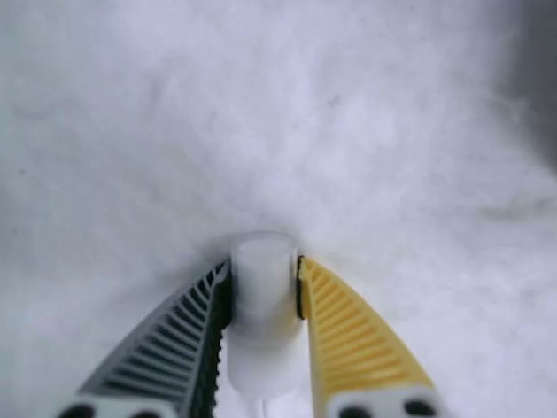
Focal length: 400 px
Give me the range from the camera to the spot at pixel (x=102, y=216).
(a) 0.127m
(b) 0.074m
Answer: (a) 0.127m
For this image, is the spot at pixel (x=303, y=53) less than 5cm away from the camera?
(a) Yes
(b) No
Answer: (b) No
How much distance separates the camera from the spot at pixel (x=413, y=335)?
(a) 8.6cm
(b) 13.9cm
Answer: (b) 13.9cm
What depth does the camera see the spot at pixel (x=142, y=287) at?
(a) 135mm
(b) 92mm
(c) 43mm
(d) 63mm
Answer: (a) 135mm
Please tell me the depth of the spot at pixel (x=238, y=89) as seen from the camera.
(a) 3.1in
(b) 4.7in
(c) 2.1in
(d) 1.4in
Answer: (b) 4.7in
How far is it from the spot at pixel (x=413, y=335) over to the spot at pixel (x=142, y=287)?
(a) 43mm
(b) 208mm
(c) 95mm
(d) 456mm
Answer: (c) 95mm
